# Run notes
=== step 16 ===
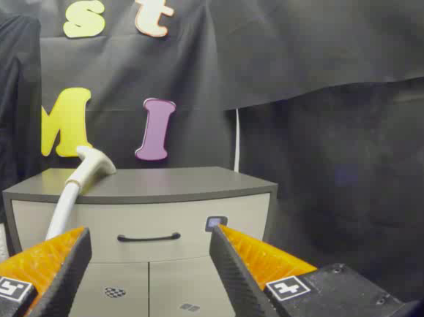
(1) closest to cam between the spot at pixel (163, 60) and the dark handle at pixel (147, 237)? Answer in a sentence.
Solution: I'd say the dark handle at pixel (147, 237).
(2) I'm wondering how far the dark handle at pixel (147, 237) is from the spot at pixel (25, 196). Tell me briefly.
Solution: 23.7 cm
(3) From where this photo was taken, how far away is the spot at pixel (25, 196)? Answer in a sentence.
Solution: That's 30.7 cm.
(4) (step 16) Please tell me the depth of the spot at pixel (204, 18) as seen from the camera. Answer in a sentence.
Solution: It's 98.8 cm away.
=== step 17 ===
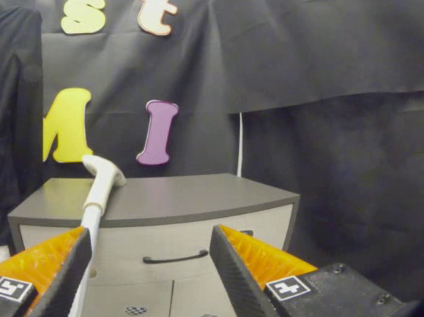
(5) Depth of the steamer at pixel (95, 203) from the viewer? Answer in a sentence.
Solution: The camera is 31.1 cm from the steamer at pixel (95, 203).
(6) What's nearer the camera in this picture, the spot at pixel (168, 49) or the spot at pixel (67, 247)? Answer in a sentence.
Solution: The spot at pixel (67, 247) is in front.
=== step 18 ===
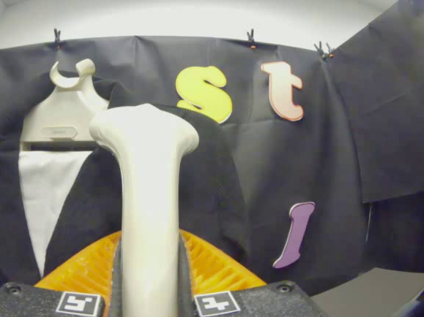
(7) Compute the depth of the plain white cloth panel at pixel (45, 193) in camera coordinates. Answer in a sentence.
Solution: It's roughly 19.1 cm from the lens.
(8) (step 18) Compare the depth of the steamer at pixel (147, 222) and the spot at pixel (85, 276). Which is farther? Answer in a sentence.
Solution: That's the steamer at pixel (147, 222).
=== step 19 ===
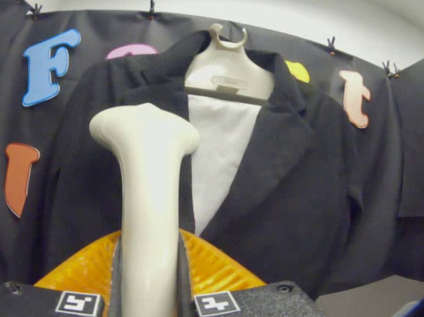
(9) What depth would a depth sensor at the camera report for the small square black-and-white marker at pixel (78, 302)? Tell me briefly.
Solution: About 5.6 cm.
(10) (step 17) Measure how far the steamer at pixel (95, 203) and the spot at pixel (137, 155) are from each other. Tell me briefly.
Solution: Around 66.1 cm, point to point.
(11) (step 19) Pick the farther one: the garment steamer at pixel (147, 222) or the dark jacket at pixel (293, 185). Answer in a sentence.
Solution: That's the dark jacket.
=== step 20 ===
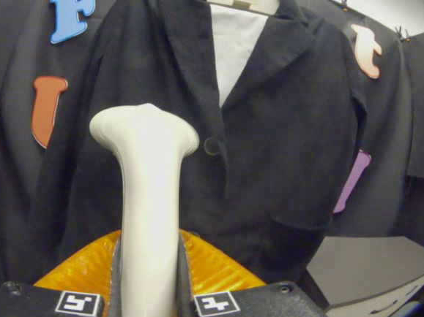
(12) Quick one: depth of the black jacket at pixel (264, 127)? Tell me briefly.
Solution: 27.4 cm from the camera.
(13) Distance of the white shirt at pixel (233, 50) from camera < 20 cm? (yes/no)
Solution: No.
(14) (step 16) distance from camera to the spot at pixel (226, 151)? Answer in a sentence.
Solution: Its depth is about 108.4 cm.
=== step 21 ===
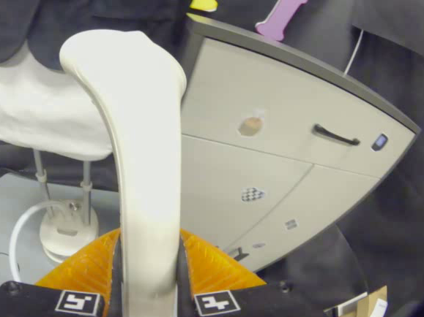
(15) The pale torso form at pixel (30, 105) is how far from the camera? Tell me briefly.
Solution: About 27.4 cm from the camera.
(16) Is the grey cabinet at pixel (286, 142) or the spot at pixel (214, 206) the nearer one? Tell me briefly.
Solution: The grey cabinet at pixel (286, 142), it seems.
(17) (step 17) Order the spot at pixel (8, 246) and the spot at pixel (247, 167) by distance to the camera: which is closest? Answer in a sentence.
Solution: The spot at pixel (8, 246) is nearer the lens.
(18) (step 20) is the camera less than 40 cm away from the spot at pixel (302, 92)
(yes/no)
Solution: Yes.
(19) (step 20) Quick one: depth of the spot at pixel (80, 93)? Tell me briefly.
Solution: About 25.1 cm from the camera.
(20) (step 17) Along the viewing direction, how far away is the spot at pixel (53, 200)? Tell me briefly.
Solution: About 36.0 cm.
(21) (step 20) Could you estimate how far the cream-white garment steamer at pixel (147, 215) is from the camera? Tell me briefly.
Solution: Roughly 11.6 cm from the viewpoint.
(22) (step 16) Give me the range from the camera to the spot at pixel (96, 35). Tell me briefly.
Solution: About 80.9 cm.
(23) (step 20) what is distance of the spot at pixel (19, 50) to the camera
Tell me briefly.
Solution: Maybe 57.8 cm.
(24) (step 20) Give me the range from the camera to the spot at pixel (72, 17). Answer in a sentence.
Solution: I'd say 63.6 cm.
